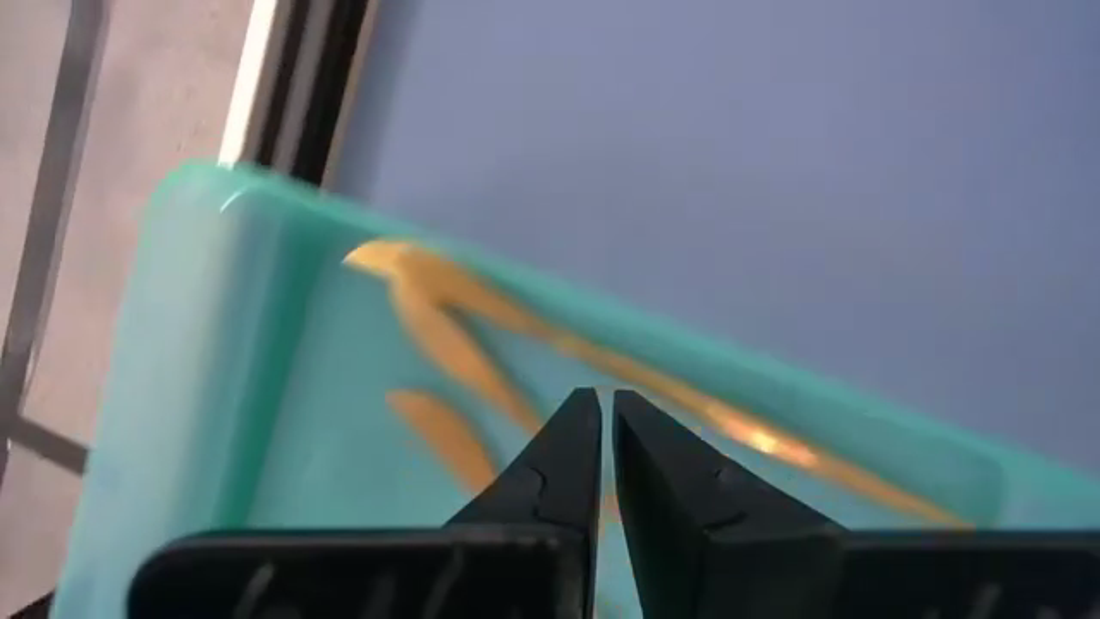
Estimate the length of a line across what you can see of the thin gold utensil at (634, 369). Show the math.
Real size ~ 21.2 cm
Edge pixels: (363, 245), (970, 523)
Size in the image = sqrt((970 - 363)**2 + (523 - 245)**2) = 668 px
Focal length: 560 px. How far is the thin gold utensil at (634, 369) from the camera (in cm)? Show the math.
Distance = focal length * real size / size in the image = 560 * 21.2 / 668 = 17.8 cm
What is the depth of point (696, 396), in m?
0.181
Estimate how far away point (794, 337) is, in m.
0.174
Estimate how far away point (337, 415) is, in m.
0.198
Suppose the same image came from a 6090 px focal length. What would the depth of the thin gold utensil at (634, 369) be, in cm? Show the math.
Distance = focal length * real size / size in the image = 6090 * 21.2 / 668 = 193.3 cm
